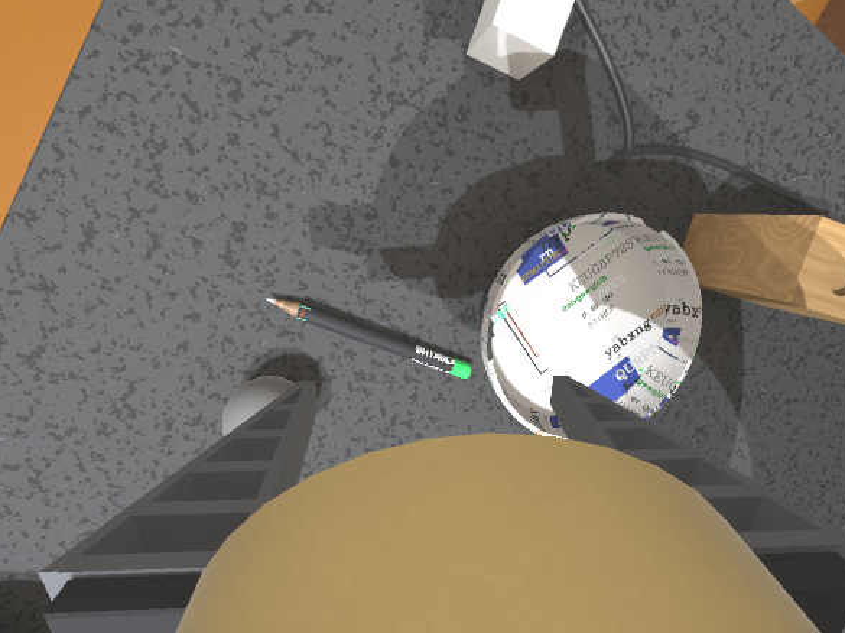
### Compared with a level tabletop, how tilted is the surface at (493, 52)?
about 90 deg

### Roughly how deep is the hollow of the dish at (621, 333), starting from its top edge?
about 0.02m

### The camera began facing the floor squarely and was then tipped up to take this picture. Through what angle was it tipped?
about 19 deg

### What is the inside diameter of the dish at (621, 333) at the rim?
about 0.12m

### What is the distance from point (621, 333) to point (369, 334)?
about 0.15m

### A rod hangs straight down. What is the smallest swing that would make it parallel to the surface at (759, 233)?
about 0 deg

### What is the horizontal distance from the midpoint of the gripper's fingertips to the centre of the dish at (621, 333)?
about 0.11m

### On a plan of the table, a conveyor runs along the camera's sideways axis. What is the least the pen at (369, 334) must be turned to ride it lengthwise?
about 24 deg

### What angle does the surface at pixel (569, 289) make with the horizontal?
about 0 deg

